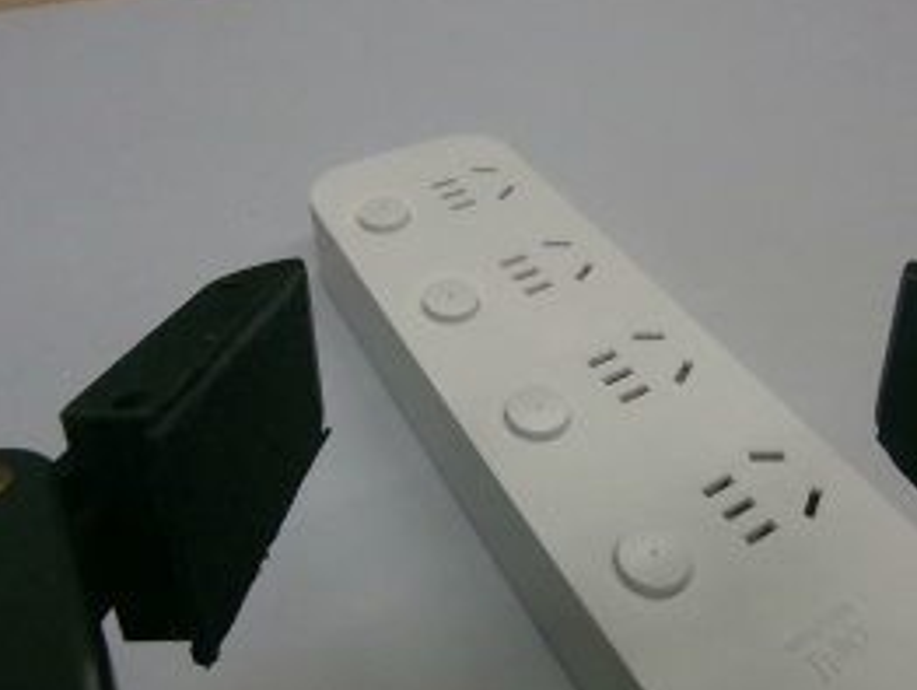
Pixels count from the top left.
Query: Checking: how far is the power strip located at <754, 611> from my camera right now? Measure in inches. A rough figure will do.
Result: Estimated at 6 inches.
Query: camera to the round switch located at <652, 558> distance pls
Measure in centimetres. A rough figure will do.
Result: It's 14 centimetres away.
